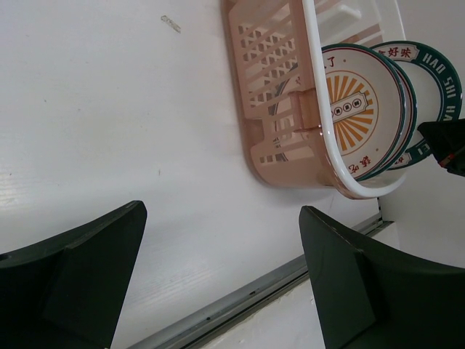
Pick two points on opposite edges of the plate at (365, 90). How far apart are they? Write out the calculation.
True span ~ 16.3 cm
Opposite edges: (359, 46), (377, 169)
Apparent span = sqrt((377 - 359)**2 + (169 - 46)**2) = 124 px
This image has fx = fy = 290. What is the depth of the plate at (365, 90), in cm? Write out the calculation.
Distance from the camera = focal length * true span / apparent span = 290 * 16.3 / 124 = 38.1 cm
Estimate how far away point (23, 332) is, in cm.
7.0
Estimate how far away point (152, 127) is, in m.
0.351
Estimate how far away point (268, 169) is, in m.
0.419
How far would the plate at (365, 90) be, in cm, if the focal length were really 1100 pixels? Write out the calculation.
Distance from the camera = focal length * true span / apparent span = 1100 * 16.3 / 124 = 144.6 cm
